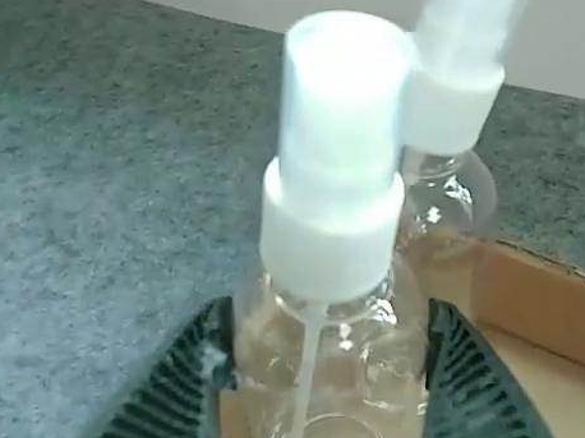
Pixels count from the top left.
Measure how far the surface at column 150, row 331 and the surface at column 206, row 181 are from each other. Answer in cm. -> approx 8.1 cm
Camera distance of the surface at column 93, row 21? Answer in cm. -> That's 39.2 cm.
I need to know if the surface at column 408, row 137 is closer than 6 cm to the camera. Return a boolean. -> false
